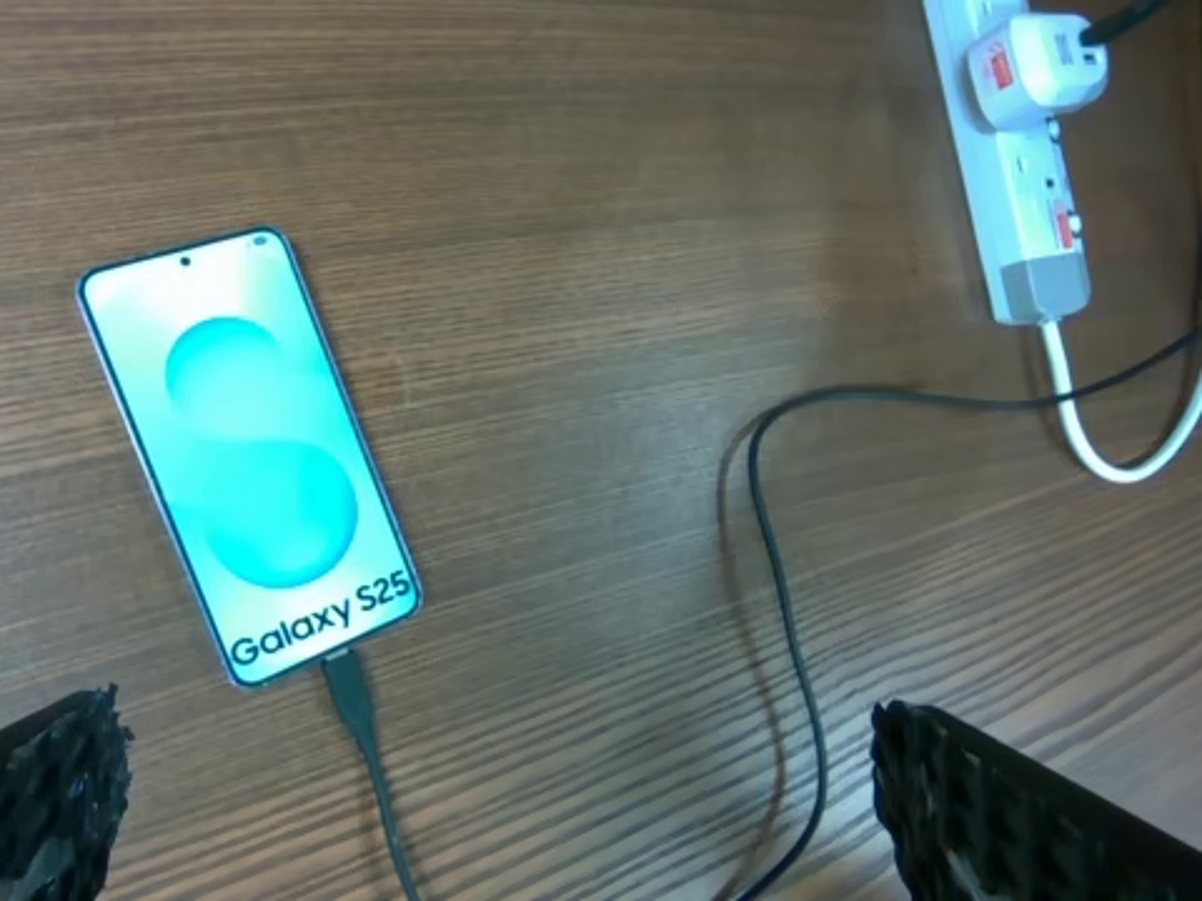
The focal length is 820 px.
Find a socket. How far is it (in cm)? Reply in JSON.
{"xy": [1012, 163], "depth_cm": 42.1}
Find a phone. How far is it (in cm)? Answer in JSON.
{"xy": [201, 311], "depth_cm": 26.9}
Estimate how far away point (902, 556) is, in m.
0.397
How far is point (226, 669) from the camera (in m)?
0.265
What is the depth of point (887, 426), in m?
0.401
